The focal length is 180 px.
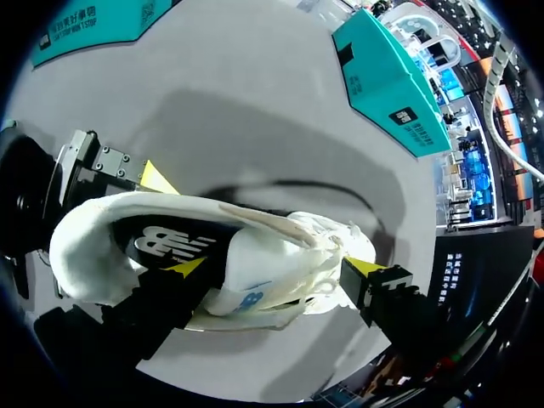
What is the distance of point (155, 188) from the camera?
0.115 meters

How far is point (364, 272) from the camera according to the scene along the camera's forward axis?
0.080 meters

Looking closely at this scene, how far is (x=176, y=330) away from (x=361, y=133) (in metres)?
0.415

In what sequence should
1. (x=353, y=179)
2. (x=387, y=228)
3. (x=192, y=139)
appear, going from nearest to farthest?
(x=192, y=139)
(x=353, y=179)
(x=387, y=228)

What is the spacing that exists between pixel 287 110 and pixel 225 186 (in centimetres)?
13.5

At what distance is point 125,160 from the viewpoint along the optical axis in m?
0.098

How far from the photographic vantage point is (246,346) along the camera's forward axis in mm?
162

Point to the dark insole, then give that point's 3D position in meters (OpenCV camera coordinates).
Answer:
(171, 243), at (-0.075, 0.034, 0.111)

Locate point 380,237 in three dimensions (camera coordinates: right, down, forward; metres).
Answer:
(0.198, 0.079, 0.295)

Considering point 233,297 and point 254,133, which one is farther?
point 254,133

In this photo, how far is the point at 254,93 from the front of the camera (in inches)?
8.19

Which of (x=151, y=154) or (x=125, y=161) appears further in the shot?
(x=151, y=154)

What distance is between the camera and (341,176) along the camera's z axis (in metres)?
0.258

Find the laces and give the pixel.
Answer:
(319, 255)

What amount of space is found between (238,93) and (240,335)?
295 millimetres

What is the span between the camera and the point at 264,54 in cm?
22.5

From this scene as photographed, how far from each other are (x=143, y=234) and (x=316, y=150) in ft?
0.739

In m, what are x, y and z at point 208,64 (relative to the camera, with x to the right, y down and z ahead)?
(-0.090, -0.176, 0.182)

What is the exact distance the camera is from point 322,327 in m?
0.214
